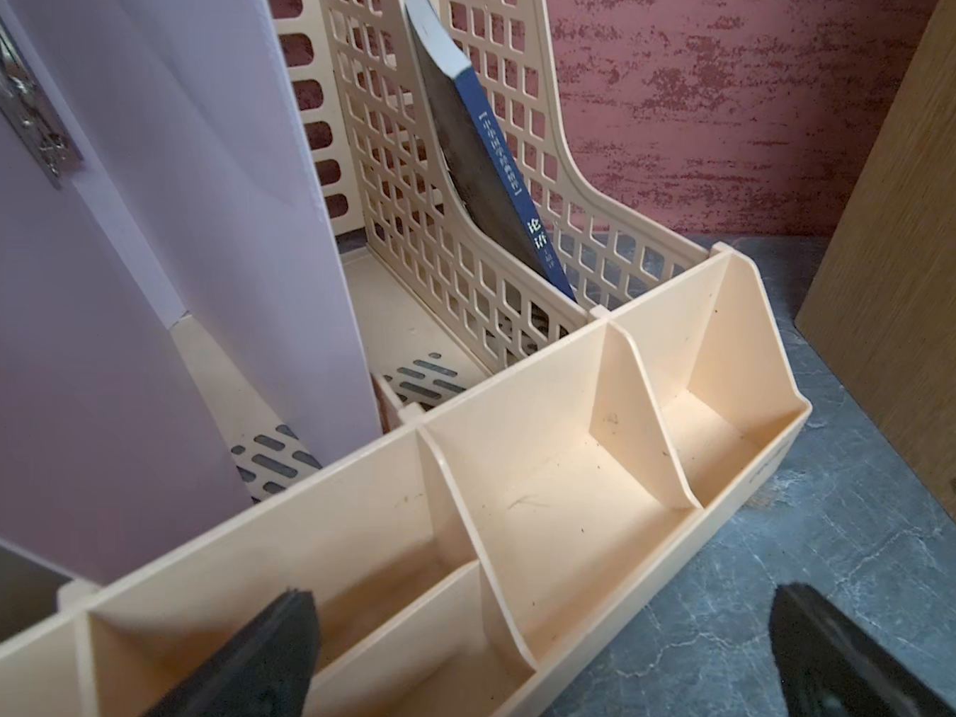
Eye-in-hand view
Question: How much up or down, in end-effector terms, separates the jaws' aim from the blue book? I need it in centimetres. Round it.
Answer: up by 6

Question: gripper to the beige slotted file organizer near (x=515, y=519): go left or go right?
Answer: left

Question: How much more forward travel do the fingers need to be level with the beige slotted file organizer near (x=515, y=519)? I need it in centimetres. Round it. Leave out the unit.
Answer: 7

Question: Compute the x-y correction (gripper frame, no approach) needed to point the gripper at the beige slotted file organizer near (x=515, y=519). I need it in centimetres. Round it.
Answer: left by 1 and down by 5

